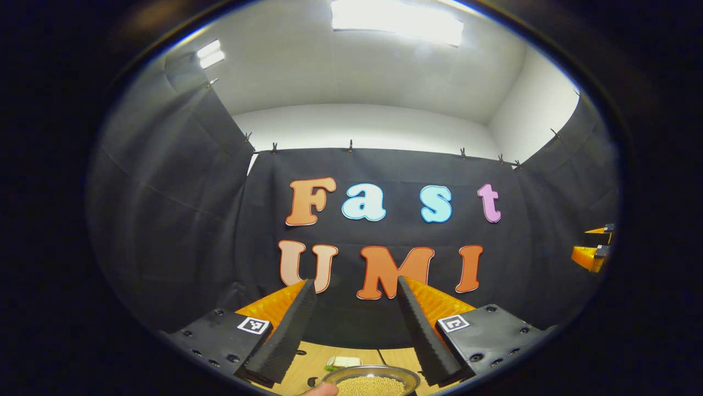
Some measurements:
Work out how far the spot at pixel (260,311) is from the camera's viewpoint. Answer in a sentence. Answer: The z-distance from the camera to the spot at pixel (260,311) is 3.2 inches.
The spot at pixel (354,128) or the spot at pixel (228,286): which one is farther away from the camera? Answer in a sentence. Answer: Between the spot at pixel (354,128) and the spot at pixel (228,286), the greater distance from the camera belongs to the spot at pixel (354,128).
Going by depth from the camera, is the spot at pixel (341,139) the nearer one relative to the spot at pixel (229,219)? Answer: no
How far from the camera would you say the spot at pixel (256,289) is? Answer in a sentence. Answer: The spot at pixel (256,289) lies at roughly 27.1 inches from the camera.
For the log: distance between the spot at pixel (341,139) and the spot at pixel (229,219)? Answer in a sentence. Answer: The 3D distance between the spot at pixel (341,139) and the spot at pixel (229,219) comes to 51.5 inches.
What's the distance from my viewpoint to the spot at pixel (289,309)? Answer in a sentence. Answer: The camera depth at the spot at pixel (289,309) is 3.6 inches.
